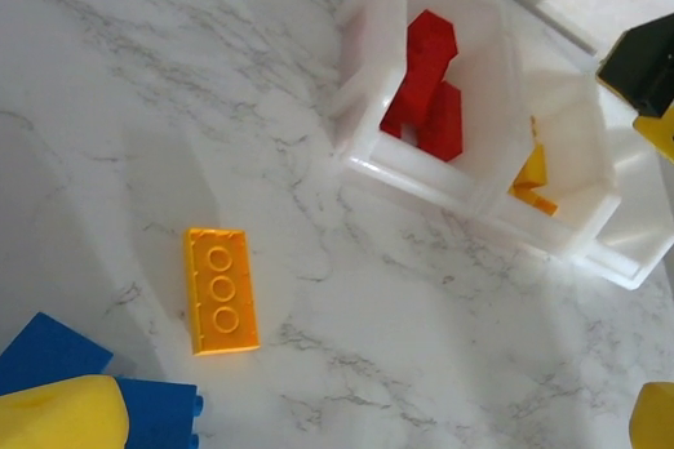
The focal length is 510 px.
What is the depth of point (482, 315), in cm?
39.5
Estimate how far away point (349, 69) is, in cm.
37.0
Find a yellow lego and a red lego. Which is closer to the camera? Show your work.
Yellow lego: pixel (221, 298), depth: about 25.5 cm
Red lego: pixel (442, 133), depth: about 38.5 cm
Comparison: 25.5 < 38.5
Closer to the camera: yellow lego
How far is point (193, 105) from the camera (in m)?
0.295
